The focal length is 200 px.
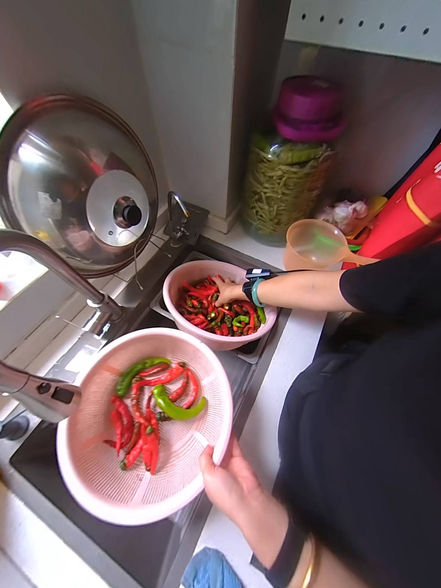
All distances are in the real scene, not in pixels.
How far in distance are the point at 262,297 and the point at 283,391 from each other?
0.219 metres

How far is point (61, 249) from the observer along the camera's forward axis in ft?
1.344

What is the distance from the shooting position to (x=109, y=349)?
15.10 inches

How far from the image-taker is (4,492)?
14.75 inches

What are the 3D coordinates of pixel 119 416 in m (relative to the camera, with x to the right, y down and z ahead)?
(-0.203, 0.246, 0.403)

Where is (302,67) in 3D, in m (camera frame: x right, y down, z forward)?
(0.167, -0.459, 0.409)

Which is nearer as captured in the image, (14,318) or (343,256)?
(343,256)

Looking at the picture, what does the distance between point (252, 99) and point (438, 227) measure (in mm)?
503

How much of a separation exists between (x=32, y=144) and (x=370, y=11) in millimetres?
593

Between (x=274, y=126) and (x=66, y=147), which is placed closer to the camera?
(x=66, y=147)

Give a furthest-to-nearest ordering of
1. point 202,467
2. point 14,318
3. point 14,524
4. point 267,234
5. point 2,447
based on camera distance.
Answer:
1. point 14,318
2. point 267,234
3. point 2,447
4. point 14,524
5. point 202,467

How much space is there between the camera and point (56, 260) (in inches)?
13.07

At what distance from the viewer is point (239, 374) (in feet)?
2.193

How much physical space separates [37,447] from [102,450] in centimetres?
23.1

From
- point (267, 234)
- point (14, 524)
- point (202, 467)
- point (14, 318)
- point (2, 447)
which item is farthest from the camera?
point (14, 318)

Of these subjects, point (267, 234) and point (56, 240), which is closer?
point (56, 240)

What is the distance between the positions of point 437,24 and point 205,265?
598mm

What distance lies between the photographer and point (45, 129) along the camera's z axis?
34.9 centimetres

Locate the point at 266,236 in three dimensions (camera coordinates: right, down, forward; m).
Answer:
(0.145, -0.181, 0.630)

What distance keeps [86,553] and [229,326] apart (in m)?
0.485

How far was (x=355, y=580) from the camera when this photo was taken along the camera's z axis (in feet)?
0.735

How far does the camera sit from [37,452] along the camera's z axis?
1.466 ft

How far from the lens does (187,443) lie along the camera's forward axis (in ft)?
1.319
